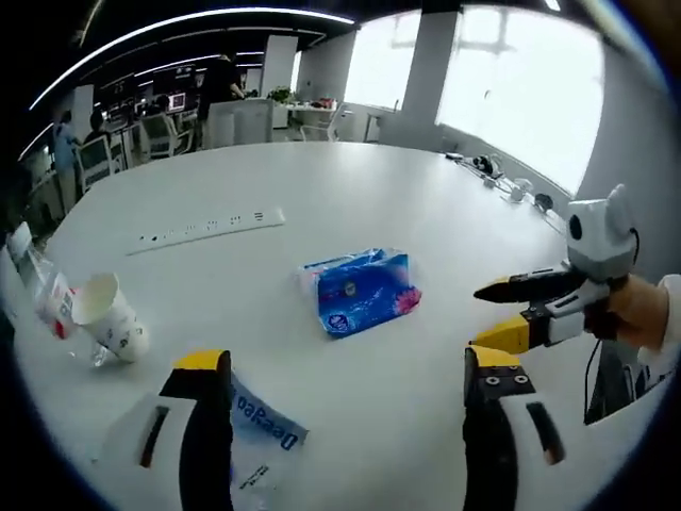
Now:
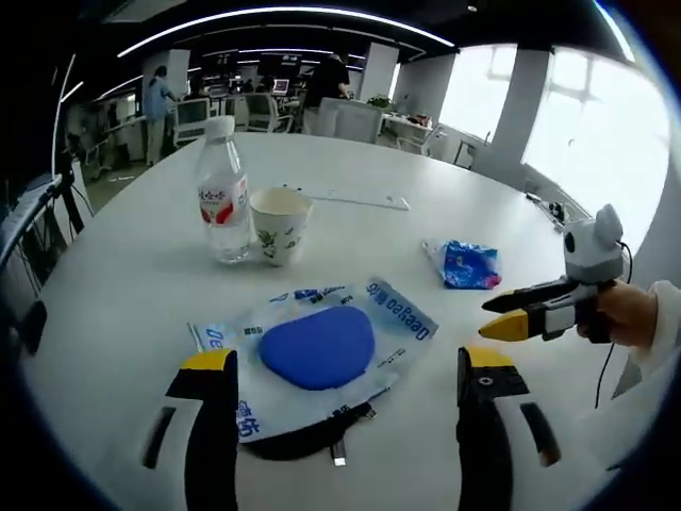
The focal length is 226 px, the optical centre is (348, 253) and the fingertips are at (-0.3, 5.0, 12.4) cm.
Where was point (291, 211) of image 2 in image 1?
[99, 314]
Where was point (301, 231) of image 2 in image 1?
[124, 326]
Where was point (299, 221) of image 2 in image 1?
[114, 319]
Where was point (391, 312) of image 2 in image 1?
[243, 414]
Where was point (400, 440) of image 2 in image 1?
out of view
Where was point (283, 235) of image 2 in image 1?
[109, 338]
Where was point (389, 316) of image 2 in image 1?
[243, 420]
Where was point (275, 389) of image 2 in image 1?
out of view
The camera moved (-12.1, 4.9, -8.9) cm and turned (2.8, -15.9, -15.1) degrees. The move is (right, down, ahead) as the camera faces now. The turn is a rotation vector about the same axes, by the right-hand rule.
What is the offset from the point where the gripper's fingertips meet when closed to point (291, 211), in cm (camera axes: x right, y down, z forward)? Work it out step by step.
In image 1: (99, 314)
Lens distortion: too large to triangulate
Depth ≈ 25.1 cm
Right of the camera ≈ -6.6 cm
Down from the camera ≈ -4.9 cm
From the fingertips = (right, down, depth) - fingertips = (-6.6, -4.9, 25.1) - (-0.3, 5.0, 12.4) = (-6.3, -9.9, 12.7) cm
If I closed now, would that point be between the fingertips? no
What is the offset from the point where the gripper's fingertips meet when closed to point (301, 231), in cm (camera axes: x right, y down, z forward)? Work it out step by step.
In image 1: (124, 326)
Lens distortion: too large to triangulate
Depth ≈ 26.1 cm
Right of the camera = (x - centre x) · depth / focal length = (301 - 348) · 26.1 / 226 = -5.4 cm
Down from the camera = (y - centre y) · depth / focal length = (231 - 253) · 26.1 / 226 = -2.5 cm
From the fingertips = (right, down, depth) - fingertips = (-5.4, -2.5, 26.1) - (-0.3, 5.0, 12.4) = (-5.1, -7.5, 13.7) cm
If I closed now, would that point be between the fingertips? no
